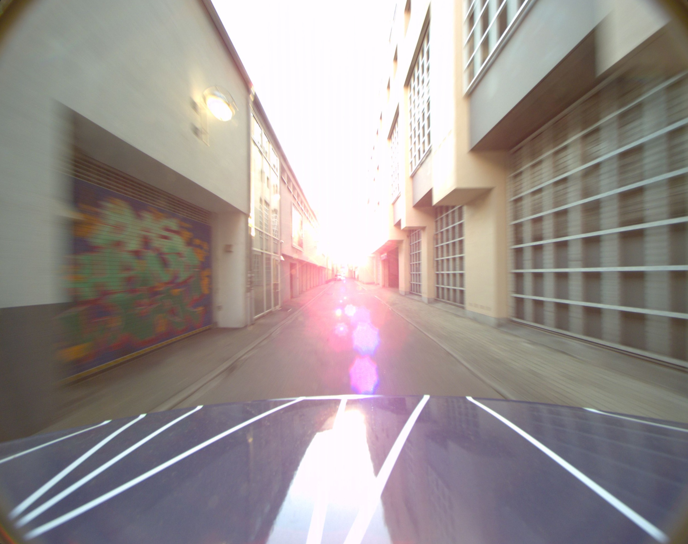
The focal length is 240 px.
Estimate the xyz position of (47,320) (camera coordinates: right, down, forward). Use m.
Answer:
(-3.02, 0.47, 2.45)

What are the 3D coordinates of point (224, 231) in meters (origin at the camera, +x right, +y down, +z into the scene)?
(-3.48, -1.24, 6.97)

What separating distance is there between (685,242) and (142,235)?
8.35 meters

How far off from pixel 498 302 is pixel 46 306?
787 cm

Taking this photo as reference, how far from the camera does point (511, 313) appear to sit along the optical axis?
20.1 feet

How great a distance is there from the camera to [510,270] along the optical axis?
20.1ft

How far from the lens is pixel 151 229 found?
4.88 m

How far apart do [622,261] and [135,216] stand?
827 centimetres

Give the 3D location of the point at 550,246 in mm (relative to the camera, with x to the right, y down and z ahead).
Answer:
(4148, -580, 4892)

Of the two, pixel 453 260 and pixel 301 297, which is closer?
pixel 453 260

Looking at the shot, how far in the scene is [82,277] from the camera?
3.57 m

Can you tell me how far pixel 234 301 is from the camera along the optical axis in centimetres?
699

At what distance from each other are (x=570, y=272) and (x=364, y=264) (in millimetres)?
31320

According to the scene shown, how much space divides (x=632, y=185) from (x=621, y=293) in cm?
163

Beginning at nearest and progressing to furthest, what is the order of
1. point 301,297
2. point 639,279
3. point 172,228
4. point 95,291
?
point 639,279, point 95,291, point 172,228, point 301,297

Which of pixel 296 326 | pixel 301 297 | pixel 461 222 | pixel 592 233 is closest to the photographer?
pixel 592 233

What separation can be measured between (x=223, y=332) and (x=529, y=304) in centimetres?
794

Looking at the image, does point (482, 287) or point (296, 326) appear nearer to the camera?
point (482, 287)

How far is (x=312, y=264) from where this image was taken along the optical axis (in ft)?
80.9

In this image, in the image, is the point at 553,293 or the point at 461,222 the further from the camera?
the point at 461,222

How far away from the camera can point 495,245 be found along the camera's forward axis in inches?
241

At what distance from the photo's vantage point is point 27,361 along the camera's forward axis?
7.50ft

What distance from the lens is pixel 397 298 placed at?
15.2m
